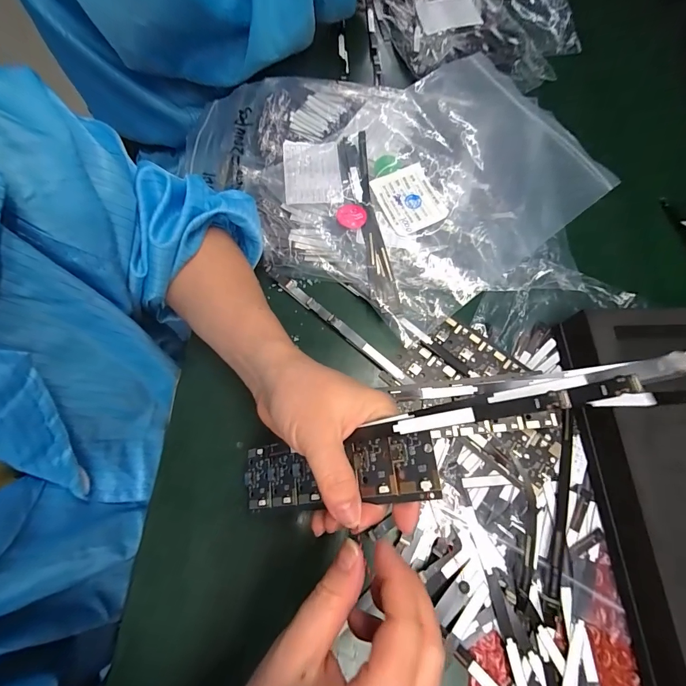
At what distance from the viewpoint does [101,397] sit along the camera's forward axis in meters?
0.22

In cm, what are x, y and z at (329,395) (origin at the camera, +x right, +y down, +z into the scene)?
(-0.7, 2.6, 17.8)

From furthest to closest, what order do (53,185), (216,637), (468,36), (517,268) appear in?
(468,36), (517,268), (216,637), (53,185)

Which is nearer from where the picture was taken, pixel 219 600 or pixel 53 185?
pixel 53 185

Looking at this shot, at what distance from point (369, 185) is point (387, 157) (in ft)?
0.12

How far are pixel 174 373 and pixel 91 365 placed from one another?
69mm

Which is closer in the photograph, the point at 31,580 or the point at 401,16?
the point at 31,580

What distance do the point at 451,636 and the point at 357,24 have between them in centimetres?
60.1

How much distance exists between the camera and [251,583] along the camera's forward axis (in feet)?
0.74

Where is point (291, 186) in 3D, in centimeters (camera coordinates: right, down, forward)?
(-4.5, -13.7, 31.3)

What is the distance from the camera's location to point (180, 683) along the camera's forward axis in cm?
20.4

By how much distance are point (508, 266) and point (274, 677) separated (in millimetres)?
291

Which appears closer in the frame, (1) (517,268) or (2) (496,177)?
(1) (517,268)

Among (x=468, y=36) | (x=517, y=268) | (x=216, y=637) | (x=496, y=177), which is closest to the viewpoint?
(x=216, y=637)

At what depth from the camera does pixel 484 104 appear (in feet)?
1.16

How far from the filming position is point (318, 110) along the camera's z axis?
0.35 meters

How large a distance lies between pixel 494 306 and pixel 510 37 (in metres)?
0.35

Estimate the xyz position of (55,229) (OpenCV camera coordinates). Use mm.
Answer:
(-138, -54, 172)

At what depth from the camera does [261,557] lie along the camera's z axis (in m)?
0.23

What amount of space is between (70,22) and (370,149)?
13.77 inches

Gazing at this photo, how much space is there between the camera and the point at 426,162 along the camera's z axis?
0.32 meters

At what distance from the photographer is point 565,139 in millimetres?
349

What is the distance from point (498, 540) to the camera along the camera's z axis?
0.743 feet
